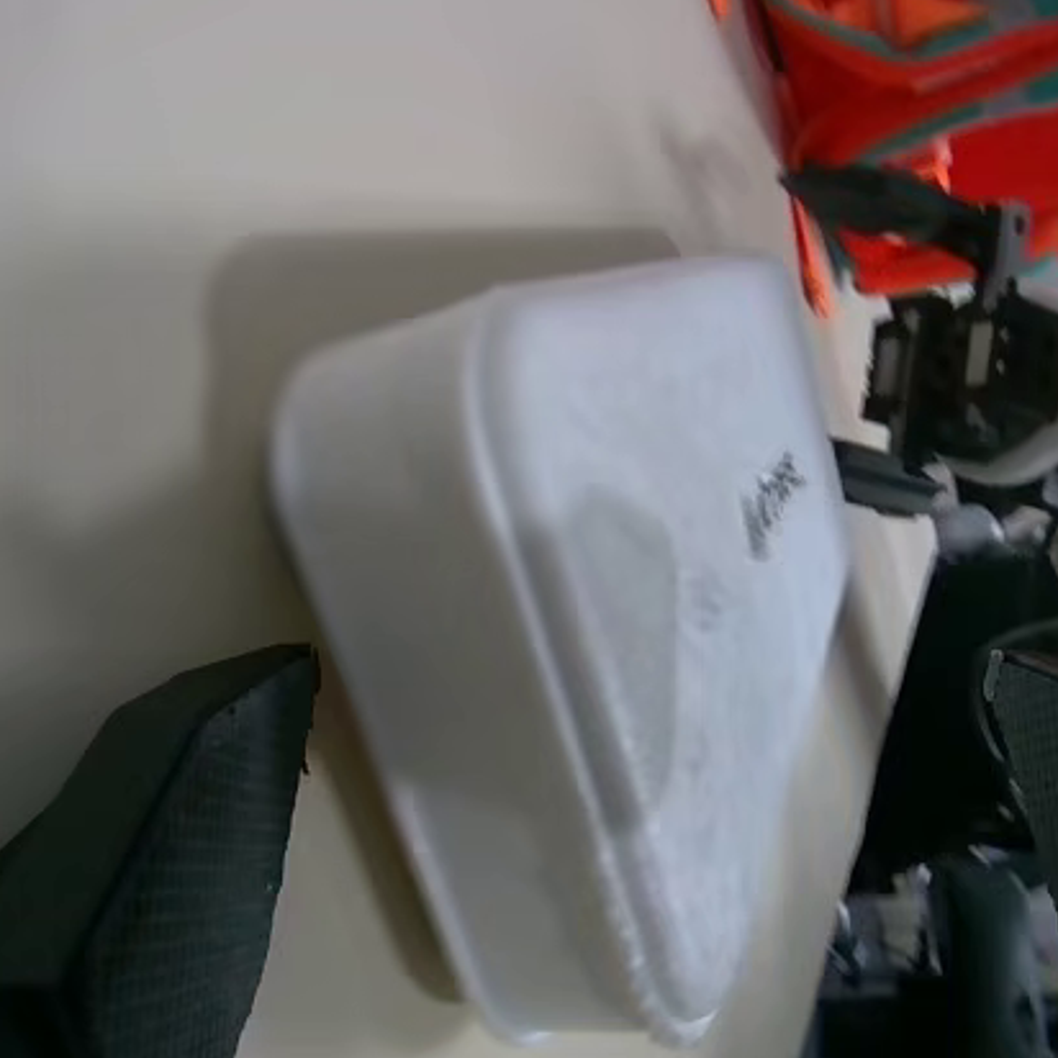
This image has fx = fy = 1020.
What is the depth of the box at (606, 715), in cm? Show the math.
True size ≈ 7.8 cm
Endpoints: (509, 285), (680, 1041)
Size in the image = √((680 − 509)² + (1041 − 285)²) = 775 px
Depth = focal length × true size / size in the image = 1020 × 7.8 / 775 = 10.3 cm
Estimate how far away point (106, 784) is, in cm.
6.7
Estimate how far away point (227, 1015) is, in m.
0.08
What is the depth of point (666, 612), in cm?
11.3
